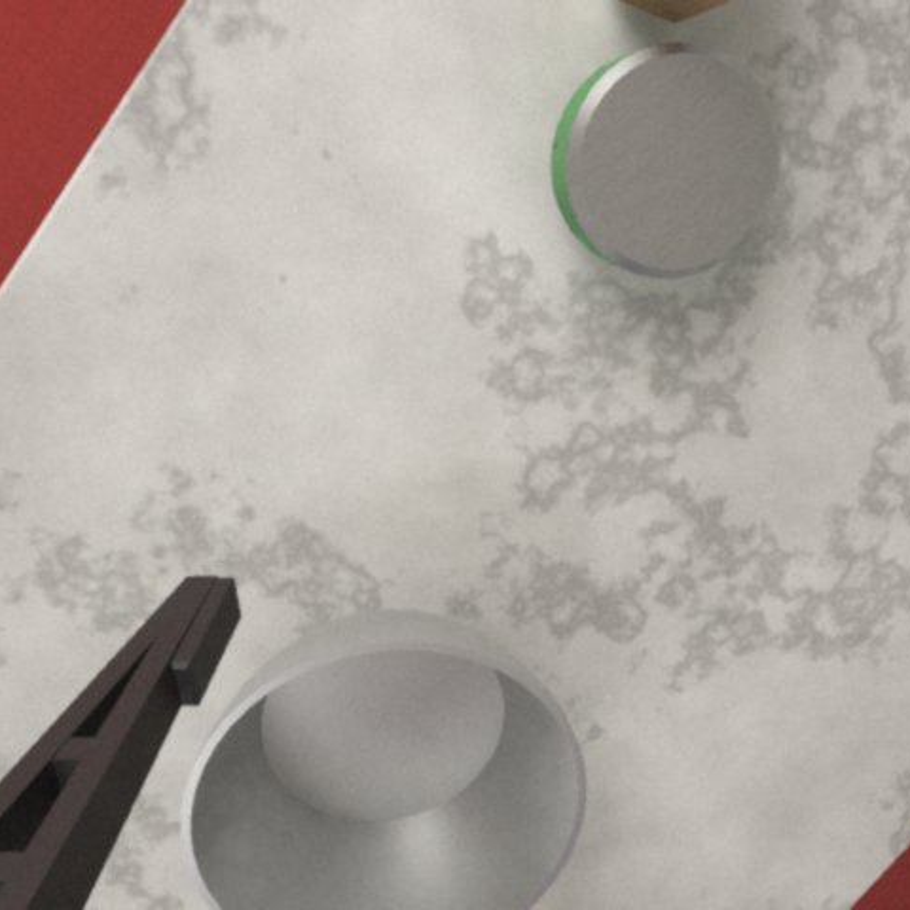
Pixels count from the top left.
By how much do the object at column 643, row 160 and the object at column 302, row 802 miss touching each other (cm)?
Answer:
15.8
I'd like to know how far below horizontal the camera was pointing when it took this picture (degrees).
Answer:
70
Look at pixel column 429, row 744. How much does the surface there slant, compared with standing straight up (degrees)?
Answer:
90
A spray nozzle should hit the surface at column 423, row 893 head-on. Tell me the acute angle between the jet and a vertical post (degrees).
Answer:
72
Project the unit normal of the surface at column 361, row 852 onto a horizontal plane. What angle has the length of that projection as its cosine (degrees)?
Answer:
25
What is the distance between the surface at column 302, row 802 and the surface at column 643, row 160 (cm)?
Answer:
32.9
